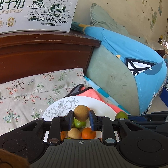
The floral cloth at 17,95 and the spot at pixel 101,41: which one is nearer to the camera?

The floral cloth at 17,95

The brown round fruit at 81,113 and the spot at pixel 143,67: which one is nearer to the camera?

The brown round fruit at 81,113

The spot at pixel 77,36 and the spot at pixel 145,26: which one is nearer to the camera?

The spot at pixel 77,36

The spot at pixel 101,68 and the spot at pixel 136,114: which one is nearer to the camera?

The spot at pixel 136,114

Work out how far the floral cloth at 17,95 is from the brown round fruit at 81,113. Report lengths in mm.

Roughly 226mm

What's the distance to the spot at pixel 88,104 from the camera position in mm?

Roughly 271mm

